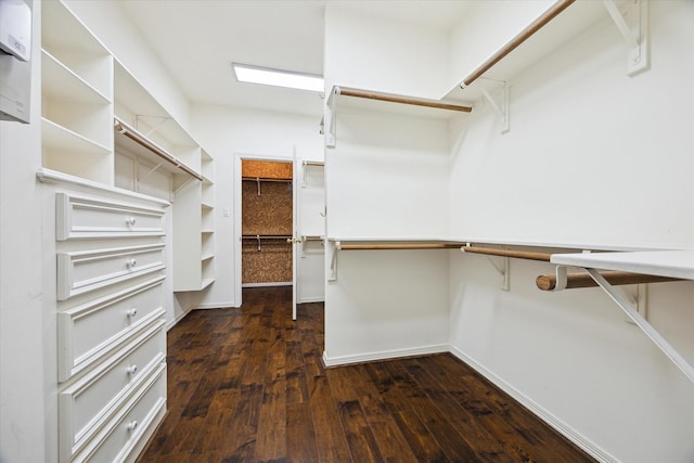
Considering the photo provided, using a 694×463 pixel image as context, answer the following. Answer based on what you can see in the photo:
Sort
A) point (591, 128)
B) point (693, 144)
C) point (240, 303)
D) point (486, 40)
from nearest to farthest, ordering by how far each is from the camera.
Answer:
point (693, 144), point (591, 128), point (486, 40), point (240, 303)

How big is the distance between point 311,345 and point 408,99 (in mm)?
2089

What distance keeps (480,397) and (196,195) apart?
10.2 feet

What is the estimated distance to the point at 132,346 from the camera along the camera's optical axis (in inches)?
44.6

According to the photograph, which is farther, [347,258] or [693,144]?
[347,258]

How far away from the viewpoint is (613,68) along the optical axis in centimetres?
113

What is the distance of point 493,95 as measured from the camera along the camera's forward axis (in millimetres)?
1751

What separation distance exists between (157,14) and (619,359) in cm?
349

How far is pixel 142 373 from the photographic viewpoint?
1.21 meters

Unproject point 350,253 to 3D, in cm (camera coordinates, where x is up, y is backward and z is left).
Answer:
(-16, -202, -3)

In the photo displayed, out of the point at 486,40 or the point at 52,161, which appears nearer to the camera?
the point at 52,161

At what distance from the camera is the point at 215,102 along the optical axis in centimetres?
334

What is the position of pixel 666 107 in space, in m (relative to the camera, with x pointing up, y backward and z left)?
(0.44, -0.96, -1.15)

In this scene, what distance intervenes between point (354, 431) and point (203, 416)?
81 cm

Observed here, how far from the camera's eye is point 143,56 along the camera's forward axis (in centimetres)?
224

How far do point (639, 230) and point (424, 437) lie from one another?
50.4 inches

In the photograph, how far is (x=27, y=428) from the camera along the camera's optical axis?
28.4 inches

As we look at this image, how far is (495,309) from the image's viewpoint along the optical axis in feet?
5.75

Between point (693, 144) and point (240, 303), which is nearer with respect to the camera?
point (693, 144)

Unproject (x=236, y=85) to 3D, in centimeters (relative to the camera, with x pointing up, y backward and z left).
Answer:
(162, -297, 122)

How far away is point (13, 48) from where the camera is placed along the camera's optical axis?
22.3 inches

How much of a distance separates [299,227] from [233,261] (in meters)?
1.05

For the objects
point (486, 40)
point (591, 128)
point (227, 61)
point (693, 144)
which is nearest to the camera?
point (693, 144)
